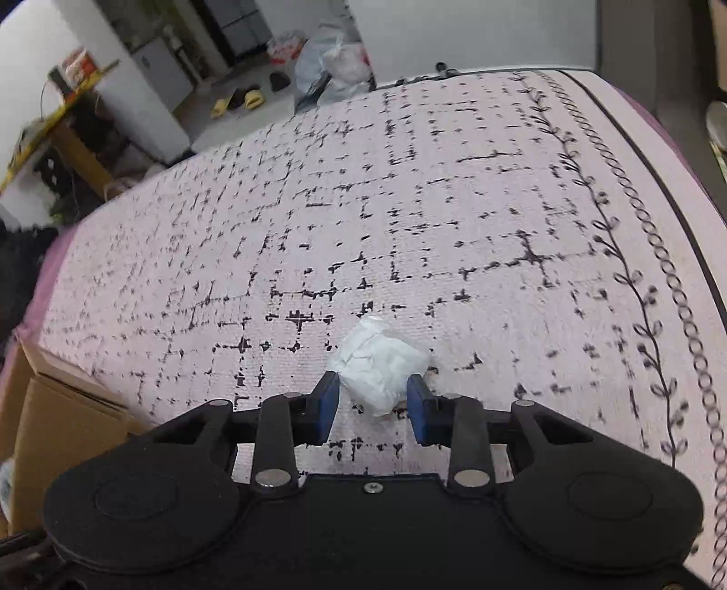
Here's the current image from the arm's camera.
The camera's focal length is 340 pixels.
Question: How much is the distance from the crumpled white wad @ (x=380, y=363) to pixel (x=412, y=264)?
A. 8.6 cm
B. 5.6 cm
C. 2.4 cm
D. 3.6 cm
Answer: A

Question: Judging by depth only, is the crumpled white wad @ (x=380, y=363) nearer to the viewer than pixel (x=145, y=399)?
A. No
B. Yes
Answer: B

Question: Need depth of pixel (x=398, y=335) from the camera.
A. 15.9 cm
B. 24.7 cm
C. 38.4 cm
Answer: A

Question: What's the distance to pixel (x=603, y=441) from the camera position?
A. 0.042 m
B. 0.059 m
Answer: B

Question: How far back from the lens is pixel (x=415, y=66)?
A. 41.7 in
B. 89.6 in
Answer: A

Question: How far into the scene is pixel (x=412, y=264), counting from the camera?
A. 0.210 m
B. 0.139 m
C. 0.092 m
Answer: A

